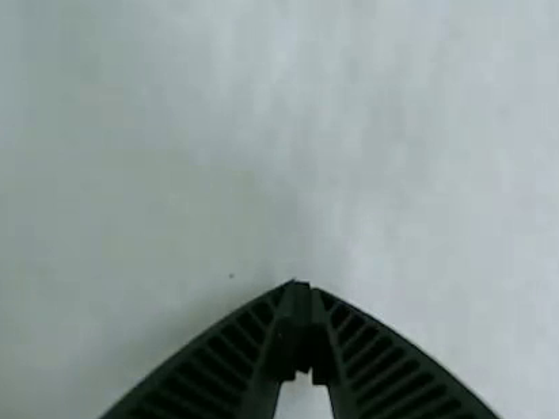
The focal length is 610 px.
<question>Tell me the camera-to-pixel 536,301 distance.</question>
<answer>around 12.2 cm</answer>
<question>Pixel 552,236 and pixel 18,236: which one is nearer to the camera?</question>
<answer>pixel 552,236</answer>
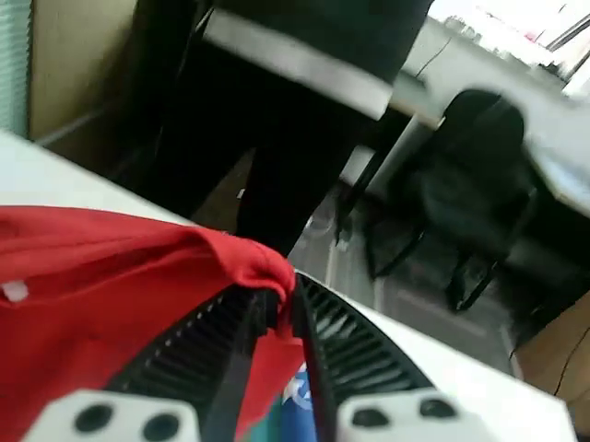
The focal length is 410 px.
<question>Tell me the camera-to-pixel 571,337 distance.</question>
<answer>around 148.7 cm</answer>
